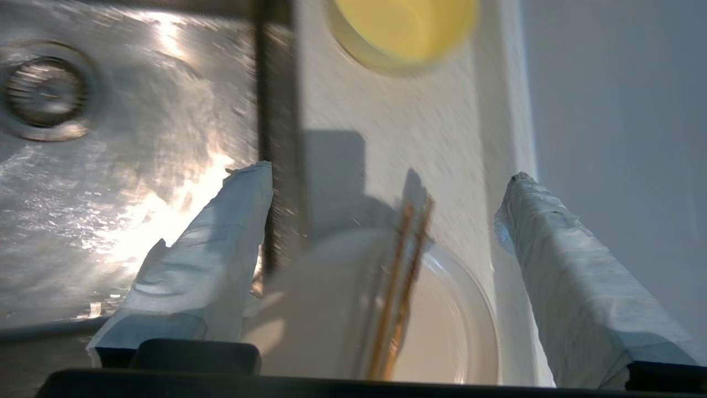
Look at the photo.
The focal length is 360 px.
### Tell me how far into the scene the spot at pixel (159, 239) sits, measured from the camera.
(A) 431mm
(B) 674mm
(A)

